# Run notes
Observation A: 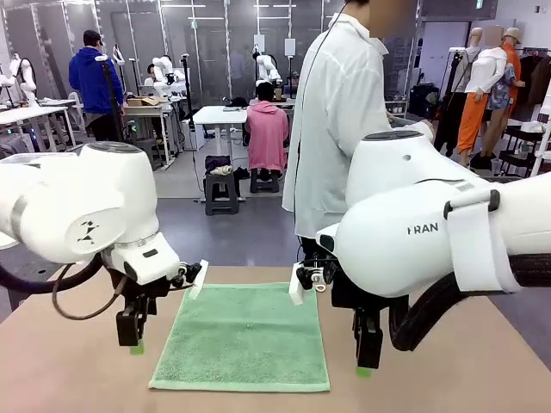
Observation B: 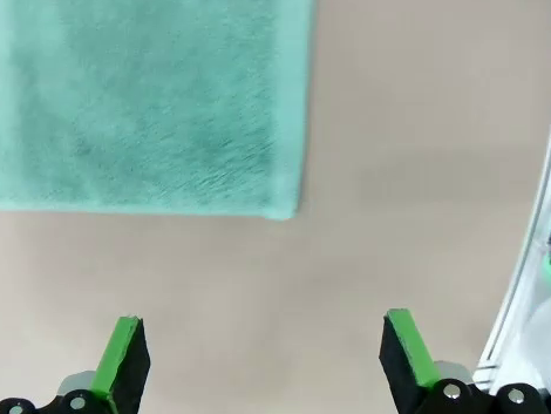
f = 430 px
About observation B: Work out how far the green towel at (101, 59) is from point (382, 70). 15.8cm
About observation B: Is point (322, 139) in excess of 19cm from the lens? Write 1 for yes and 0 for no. 1
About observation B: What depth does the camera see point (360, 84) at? 22.5cm
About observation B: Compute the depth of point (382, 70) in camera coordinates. 22.1cm
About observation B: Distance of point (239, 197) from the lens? 25.4cm
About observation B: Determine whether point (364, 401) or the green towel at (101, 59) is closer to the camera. the green towel at (101, 59)
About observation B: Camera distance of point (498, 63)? 21.6cm
